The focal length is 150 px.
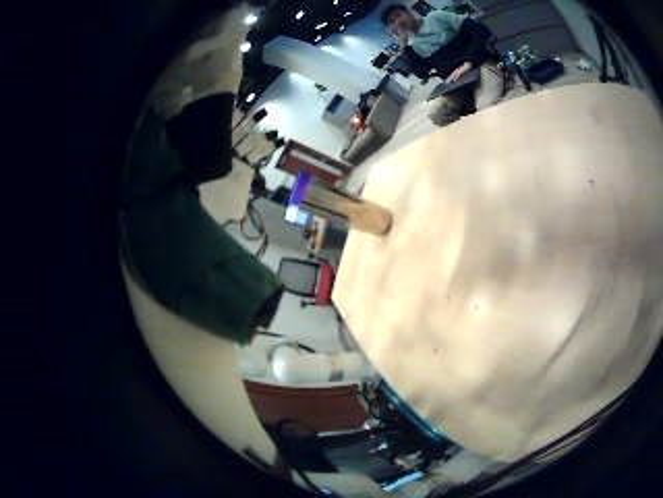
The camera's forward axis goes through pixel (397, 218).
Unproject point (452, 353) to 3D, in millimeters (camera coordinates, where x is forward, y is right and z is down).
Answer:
(211, 97, 239)

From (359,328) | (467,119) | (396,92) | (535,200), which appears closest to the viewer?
(535,200)

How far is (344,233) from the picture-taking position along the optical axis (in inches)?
93.66

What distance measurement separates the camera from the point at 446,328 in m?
0.24

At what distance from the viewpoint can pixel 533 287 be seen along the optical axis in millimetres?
164

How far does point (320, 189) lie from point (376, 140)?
276.8 cm

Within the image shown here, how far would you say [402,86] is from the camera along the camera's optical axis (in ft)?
8.98

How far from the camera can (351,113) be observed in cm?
330.6

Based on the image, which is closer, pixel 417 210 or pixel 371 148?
pixel 417 210

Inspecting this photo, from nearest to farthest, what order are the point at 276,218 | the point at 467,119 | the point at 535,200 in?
1. the point at 535,200
2. the point at 467,119
3. the point at 276,218

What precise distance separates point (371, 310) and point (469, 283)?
32.5 cm

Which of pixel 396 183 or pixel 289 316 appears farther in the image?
pixel 289 316

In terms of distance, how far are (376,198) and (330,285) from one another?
1458 mm

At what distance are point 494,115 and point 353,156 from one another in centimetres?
344.2

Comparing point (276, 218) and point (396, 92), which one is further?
point (396, 92)

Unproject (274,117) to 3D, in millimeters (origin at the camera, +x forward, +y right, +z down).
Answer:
(2646, -2991, -2461)

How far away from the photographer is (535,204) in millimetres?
196

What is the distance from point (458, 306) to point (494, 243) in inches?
4.96

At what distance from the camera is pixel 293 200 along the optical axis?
61.77 inches

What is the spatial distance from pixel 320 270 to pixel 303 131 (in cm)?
337.9

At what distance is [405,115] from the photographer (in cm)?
252.4

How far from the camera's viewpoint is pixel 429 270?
0.32m

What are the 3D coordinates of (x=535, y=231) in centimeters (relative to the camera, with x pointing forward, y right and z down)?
(18.7, 20.9, 1.8)
